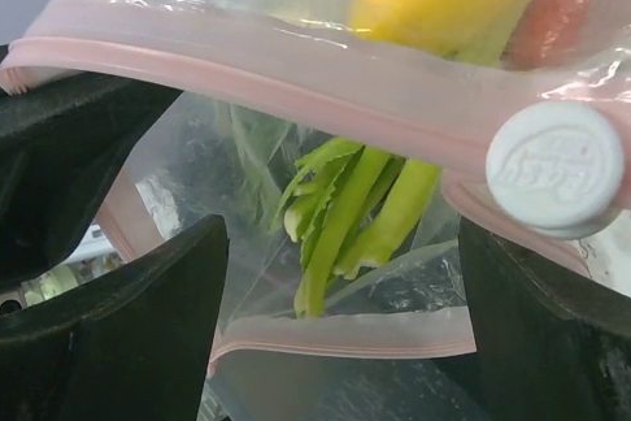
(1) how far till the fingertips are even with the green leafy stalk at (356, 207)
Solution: I'd say 0.035 metres.
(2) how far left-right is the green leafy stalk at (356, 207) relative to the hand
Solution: Something like 0.004 metres to the right.
